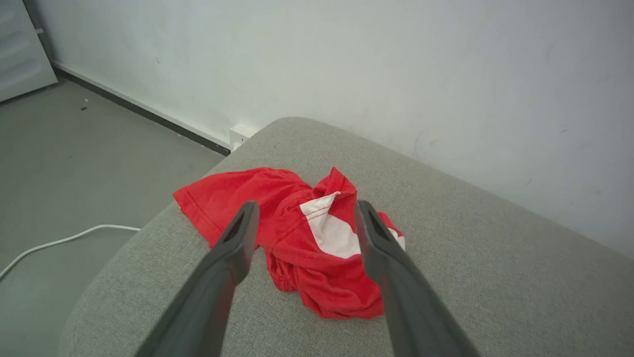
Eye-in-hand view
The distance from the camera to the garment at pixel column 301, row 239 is 23.6 cm.
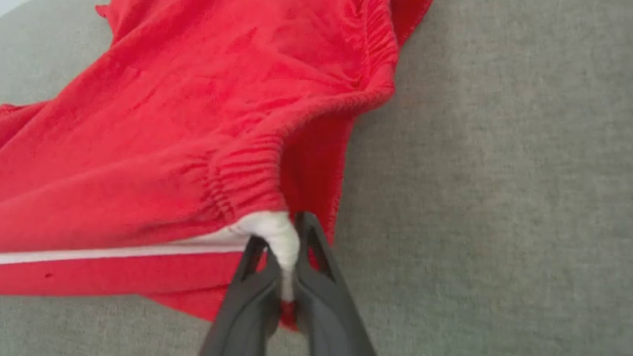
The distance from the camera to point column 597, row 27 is 16.3 cm.
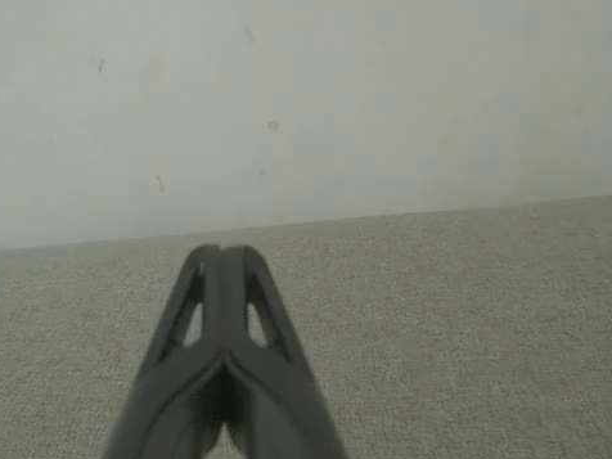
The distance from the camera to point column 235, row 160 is 61.0 cm.
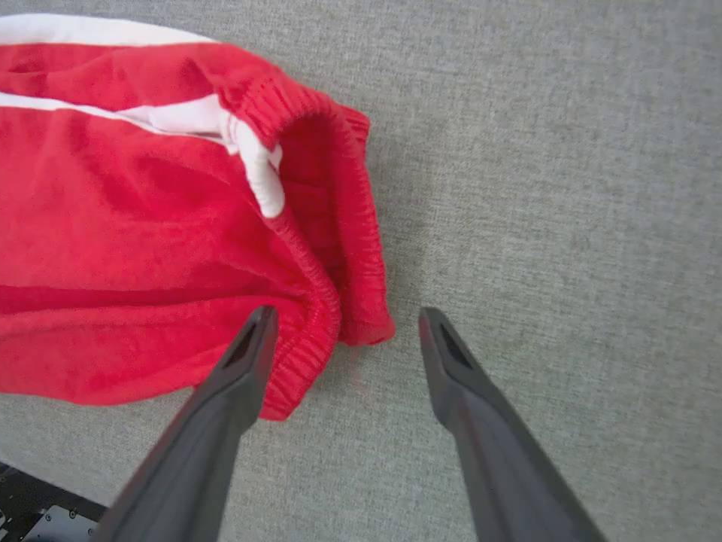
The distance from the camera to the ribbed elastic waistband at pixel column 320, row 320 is 12.5 cm.
